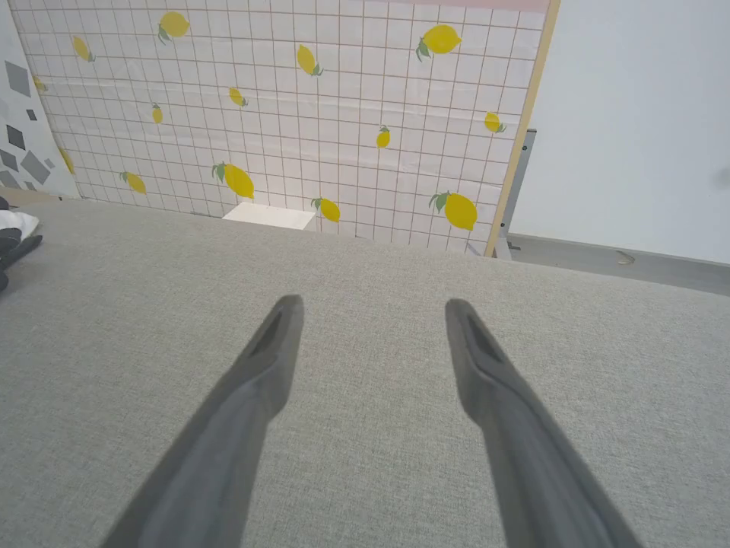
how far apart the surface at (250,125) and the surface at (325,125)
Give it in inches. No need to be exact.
8 in
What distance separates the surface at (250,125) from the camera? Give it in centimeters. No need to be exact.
91 cm
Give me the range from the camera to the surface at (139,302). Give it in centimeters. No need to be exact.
32 cm
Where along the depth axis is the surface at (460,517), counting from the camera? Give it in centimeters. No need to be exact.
19 cm
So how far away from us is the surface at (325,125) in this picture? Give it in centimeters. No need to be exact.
87 cm
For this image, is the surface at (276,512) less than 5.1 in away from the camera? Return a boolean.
false
